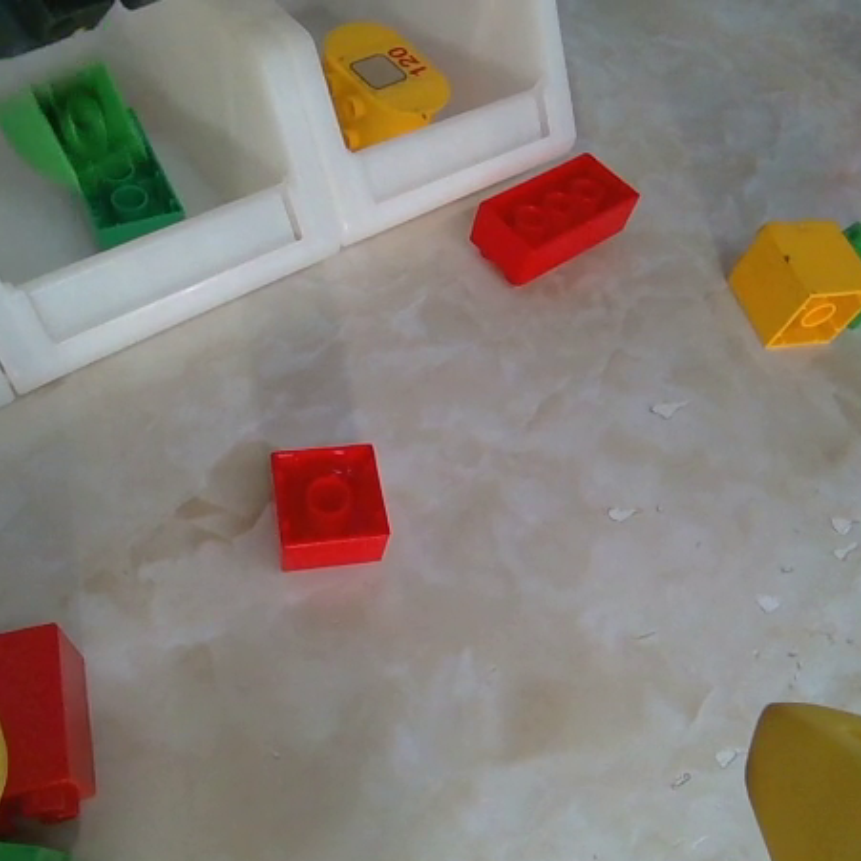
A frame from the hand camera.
1. Putting the yellow brick at (798,281) and the small red lego at (569,209) in a lunchbox without changing their sideways order in the image, on which side does the yellow brick at (798,281) end up: left or right? Return JSON.
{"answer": "right"}
2. Does nudging the small red lego at (569,209) toward the right edge of the picture mean closing in on the yellow brick at (798,281) sideways? Return JSON.
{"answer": "yes"}
